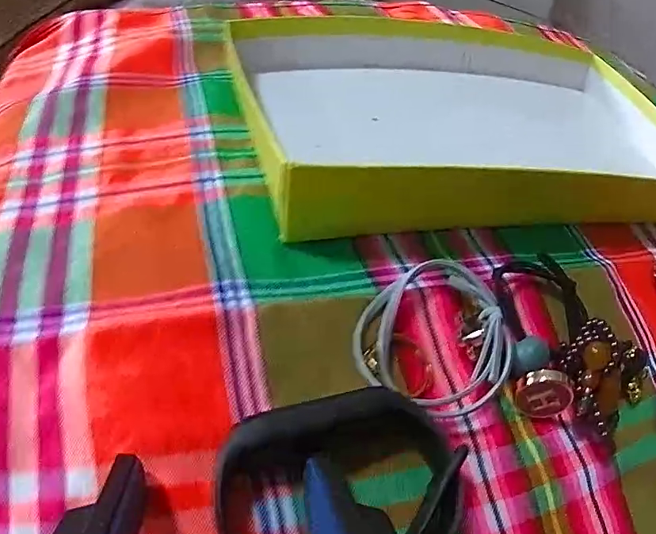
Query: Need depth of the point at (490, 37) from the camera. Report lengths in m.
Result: Roughly 0.294m
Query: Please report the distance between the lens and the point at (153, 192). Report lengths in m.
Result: Roughly 0.185m
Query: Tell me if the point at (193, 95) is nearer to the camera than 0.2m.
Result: No
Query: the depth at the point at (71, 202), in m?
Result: Roughly 0.177m
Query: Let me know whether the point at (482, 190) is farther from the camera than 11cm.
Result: Yes
